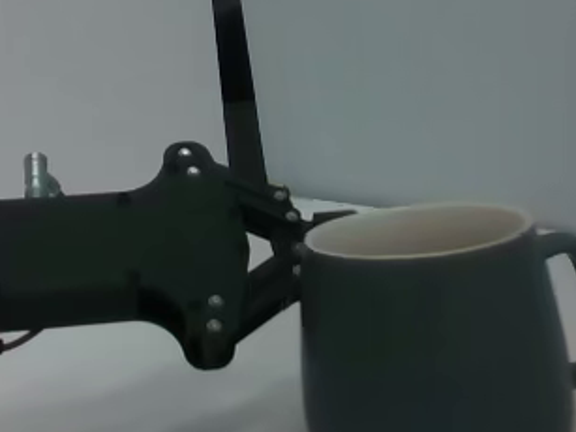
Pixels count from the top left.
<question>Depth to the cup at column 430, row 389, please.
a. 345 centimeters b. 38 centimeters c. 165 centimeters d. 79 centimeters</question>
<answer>b</answer>
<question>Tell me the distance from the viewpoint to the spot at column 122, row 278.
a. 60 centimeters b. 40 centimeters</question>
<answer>b</answer>
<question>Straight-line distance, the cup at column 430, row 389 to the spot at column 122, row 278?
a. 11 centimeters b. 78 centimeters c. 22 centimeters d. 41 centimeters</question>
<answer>a</answer>
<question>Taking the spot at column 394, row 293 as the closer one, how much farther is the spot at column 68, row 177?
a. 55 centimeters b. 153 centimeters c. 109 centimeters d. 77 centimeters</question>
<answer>a</answer>
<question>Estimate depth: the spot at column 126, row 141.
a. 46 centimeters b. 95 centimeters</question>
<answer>b</answer>
